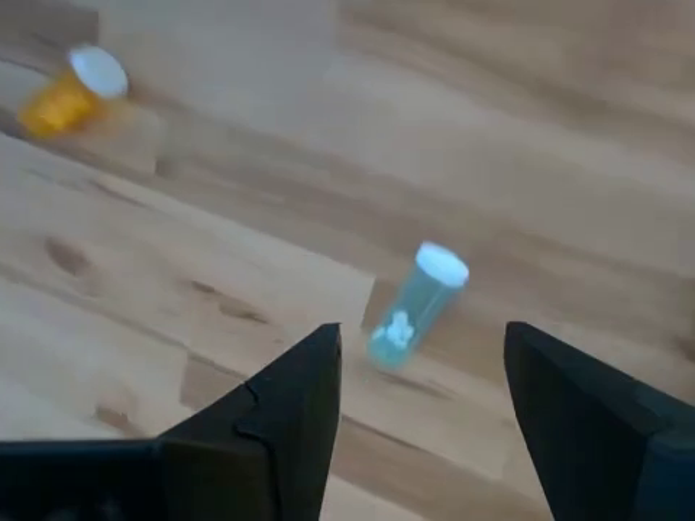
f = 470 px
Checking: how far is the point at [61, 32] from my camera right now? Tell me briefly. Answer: Its depth is about 28.6 centimeters.
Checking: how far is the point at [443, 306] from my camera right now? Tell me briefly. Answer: Its depth is about 24.8 centimeters.
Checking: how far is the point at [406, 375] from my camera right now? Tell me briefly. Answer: Its depth is about 26.6 centimeters.
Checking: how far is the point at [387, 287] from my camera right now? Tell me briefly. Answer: Its depth is about 25.7 centimeters.
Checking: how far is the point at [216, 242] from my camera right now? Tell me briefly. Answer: Its depth is about 28.6 centimeters.
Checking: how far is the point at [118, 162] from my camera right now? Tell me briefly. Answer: Its depth is about 29.5 centimeters.
